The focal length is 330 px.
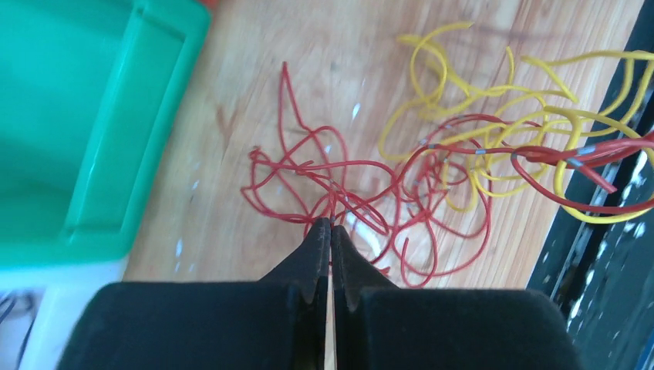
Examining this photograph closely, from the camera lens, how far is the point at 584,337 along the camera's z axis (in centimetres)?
22.0

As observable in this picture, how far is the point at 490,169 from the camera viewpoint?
0.636 ft

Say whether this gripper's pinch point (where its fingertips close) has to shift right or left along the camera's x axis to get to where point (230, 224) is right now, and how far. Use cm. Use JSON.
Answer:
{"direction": "left", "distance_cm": 5.7}

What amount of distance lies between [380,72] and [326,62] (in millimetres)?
30

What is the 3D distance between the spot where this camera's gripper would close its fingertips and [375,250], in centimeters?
5.7

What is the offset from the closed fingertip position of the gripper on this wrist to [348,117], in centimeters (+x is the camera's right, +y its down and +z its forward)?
(0.9, -5.7, 3.3)

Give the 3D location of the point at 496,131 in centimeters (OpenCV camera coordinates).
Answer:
(9.3, -3.2, 18.9)

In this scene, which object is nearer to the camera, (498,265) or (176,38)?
(176,38)

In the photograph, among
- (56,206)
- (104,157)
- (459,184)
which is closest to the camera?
(104,157)

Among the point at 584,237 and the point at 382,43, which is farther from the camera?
the point at 584,237

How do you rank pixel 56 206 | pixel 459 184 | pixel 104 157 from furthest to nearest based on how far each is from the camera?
1. pixel 459 184
2. pixel 56 206
3. pixel 104 157

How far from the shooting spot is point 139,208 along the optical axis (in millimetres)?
153

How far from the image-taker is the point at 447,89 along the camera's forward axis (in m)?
0.184

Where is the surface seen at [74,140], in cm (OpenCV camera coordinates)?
(-13.3, -2.5, 17.0)

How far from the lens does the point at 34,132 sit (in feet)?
0.549

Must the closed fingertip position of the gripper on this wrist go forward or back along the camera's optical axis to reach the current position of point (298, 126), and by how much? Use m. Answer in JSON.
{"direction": "forward", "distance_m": 0.032}

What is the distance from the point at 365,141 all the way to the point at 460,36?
7.6 cm

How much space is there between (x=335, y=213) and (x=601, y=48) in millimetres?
178

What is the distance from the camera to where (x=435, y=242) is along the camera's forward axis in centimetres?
19.9

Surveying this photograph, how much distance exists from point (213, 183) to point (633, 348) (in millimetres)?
294

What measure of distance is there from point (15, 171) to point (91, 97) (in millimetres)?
55

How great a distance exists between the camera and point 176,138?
177 millimetres

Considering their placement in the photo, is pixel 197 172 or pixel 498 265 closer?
pixel 197 172

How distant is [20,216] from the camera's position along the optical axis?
0.456ft

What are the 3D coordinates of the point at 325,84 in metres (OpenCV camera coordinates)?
(-0.004, -0.056, 0.178)

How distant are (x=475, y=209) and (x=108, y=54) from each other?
0.215m

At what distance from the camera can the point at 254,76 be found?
17.5 centimetres
